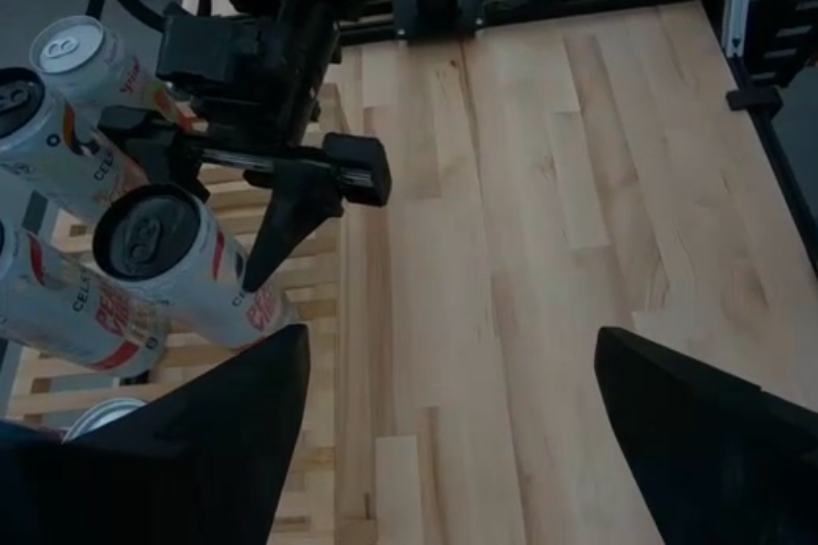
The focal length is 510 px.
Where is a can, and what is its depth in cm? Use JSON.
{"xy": [14, 117], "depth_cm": 29.1}
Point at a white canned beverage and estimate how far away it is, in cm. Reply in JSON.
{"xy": [0, 284], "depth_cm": 24.3}
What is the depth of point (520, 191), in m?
0.598
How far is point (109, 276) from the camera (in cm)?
23.8
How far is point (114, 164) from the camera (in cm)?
33.9
